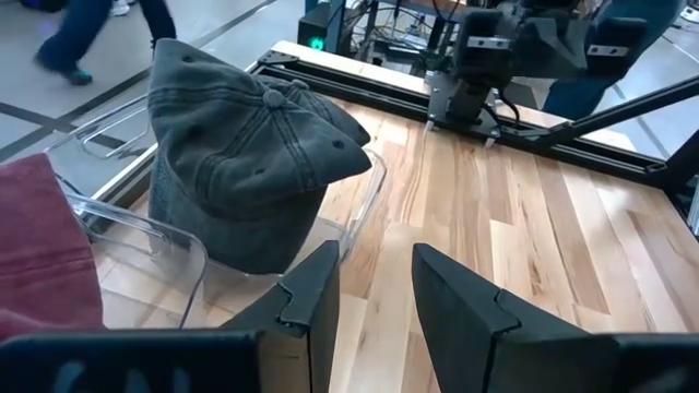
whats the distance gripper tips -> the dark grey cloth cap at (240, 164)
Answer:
18.7 centimetres.
